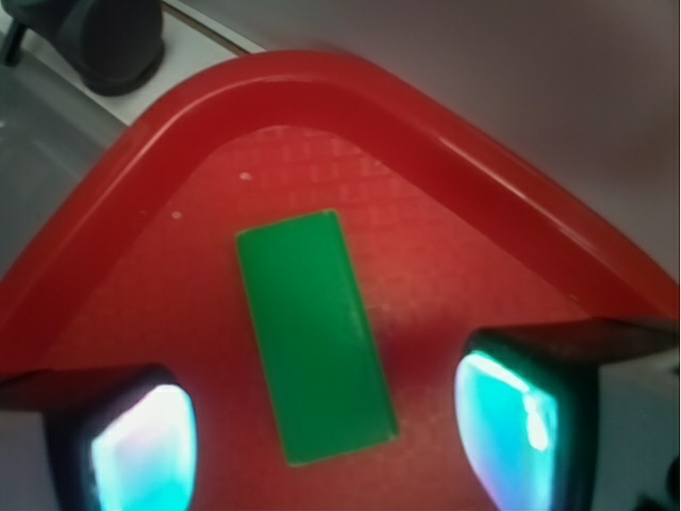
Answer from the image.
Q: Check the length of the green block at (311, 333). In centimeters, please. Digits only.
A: 5.9
